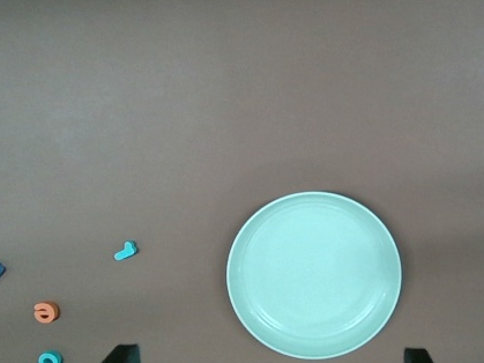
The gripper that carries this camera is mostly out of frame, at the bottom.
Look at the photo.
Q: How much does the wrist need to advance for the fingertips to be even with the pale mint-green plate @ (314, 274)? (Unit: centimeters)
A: about 35.7 centimeters
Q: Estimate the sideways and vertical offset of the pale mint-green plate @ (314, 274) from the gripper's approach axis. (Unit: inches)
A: 1.0 inches to the right and 3.0 inches down
